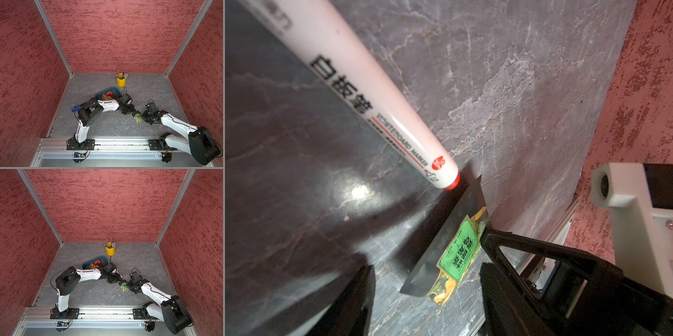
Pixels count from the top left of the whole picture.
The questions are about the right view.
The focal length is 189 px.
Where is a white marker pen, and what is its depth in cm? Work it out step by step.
Pixel: (371, 96)
Edges: (341, 98), (376, 61)
Span in the image = √((376 - 341)² + (98 - 61)²) = 51 px
Real span ≈ 1.5 cm
Distance from the camera = focal length · real span / span in the image = 189 · 1.5 / 51 = 5.6 cm
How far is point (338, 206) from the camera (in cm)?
7.8
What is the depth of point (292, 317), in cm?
7.9
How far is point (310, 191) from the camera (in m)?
0.069
